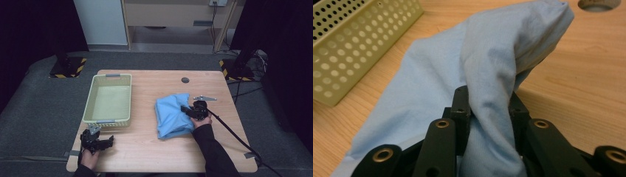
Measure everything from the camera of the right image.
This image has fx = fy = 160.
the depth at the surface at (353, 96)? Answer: 264 millimeters
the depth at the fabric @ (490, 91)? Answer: 75 millimeters
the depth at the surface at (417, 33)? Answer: 327 millimeters
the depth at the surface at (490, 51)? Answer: 80 millimeters
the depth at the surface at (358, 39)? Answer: 262 millimeters
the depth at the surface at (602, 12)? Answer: 218 millimeters
